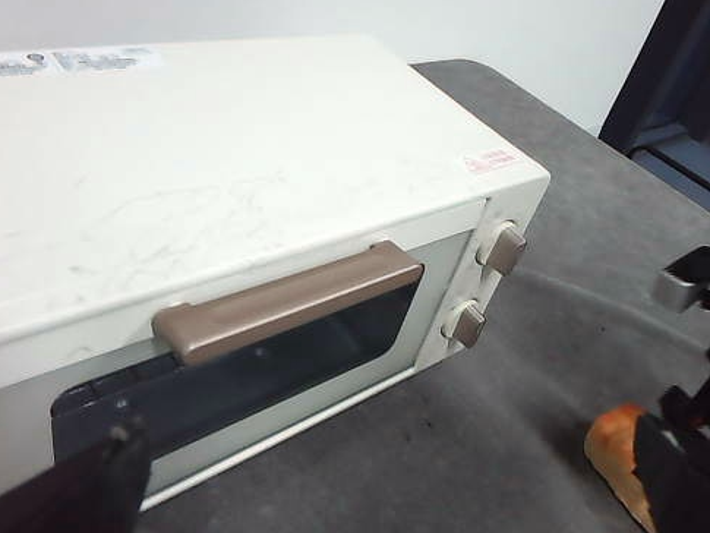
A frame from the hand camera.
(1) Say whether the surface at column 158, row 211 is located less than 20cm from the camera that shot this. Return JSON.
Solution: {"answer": false}
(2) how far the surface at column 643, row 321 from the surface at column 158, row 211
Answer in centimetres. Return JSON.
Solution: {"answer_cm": 55.3}
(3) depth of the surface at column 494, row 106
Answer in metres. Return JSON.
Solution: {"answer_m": 1.029}
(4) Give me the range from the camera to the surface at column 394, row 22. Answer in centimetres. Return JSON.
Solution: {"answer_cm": 99.3}
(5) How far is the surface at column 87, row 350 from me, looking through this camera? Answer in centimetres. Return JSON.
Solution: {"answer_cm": 27.5}
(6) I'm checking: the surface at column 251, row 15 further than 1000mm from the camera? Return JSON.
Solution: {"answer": false}
